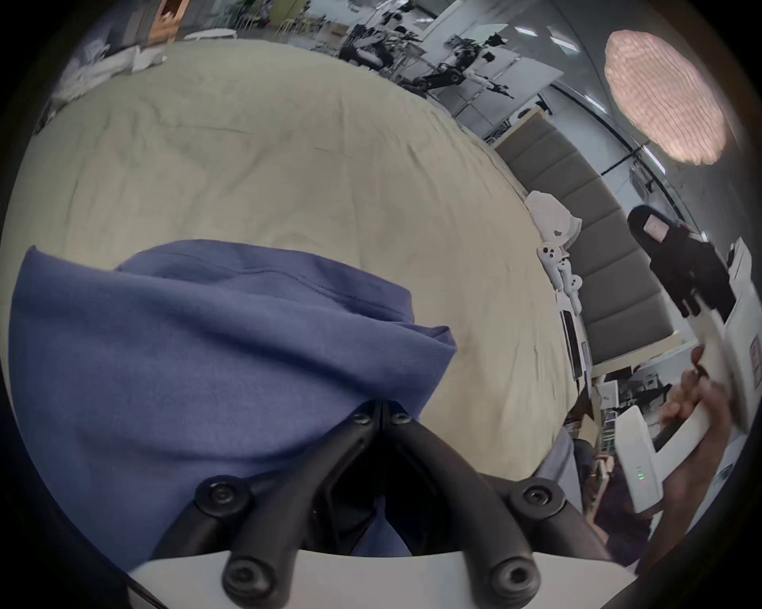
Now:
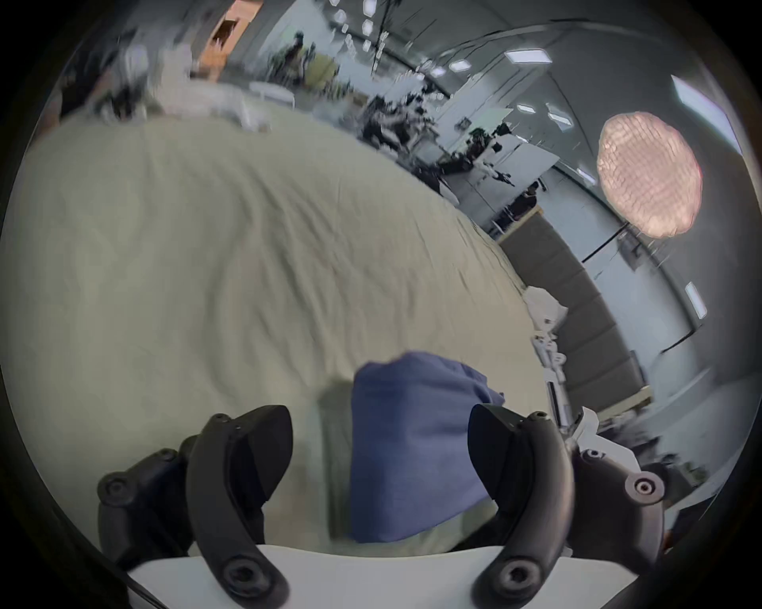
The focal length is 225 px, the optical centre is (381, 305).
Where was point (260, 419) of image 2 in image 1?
on the gripper
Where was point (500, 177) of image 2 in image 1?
[496, 88]
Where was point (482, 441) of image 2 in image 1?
on the gripper
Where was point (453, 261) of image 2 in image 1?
[396, 126]
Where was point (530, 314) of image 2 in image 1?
[536, 223]
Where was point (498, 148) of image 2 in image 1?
[490, 57]
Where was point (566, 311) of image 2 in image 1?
[579, 223]
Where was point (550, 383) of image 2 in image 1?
[565, 313]
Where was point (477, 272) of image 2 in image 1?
[446, 150]
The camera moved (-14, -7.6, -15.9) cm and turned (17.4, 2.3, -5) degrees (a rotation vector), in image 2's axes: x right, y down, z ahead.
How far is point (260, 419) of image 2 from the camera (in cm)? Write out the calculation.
Same point in image 1: it moves with the camera, so can't triangulate
Depth by eye ~ 7.3 cm
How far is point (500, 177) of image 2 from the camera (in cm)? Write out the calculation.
Same point in image 1: (496, 88)
Lens distortion: too large to triangulate
Depth by eye ~ 220.1 cm
